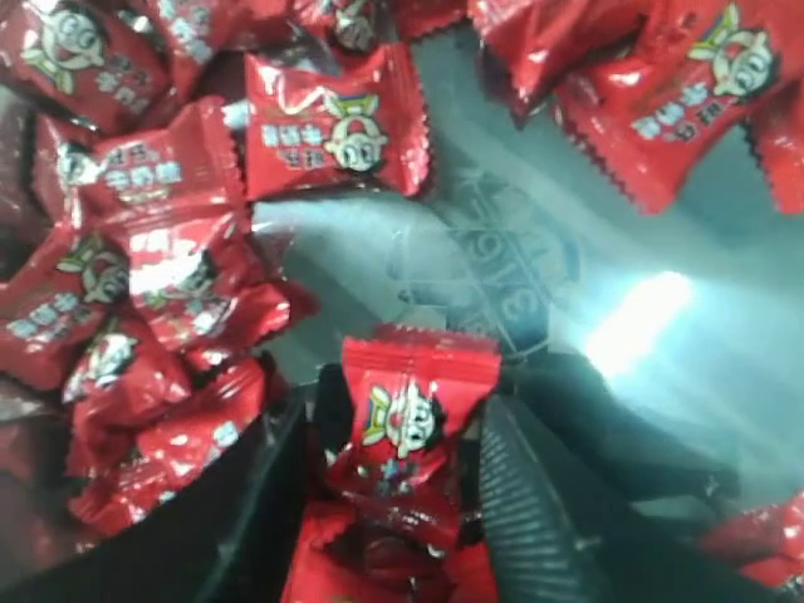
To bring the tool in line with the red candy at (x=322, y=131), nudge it left.
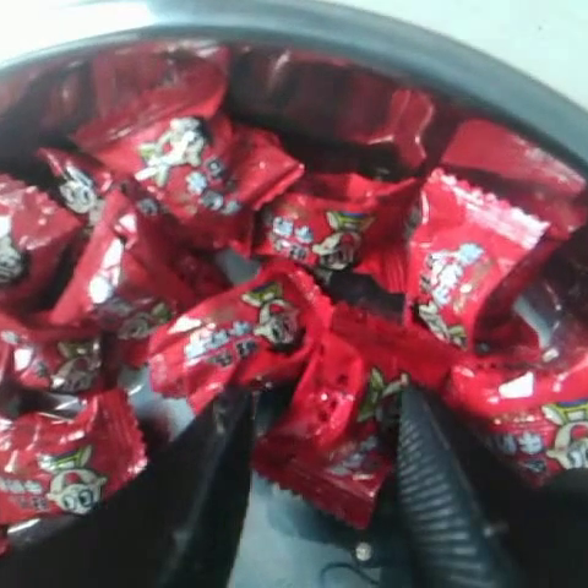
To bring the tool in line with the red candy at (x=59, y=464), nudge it left.
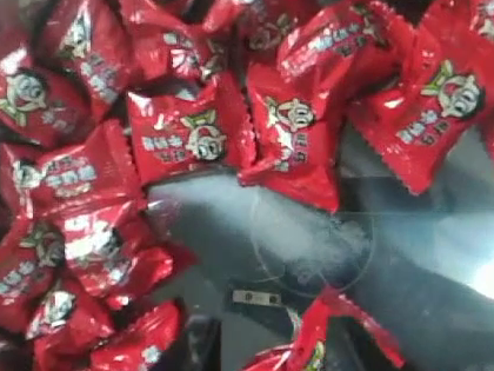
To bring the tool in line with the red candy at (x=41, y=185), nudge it left.
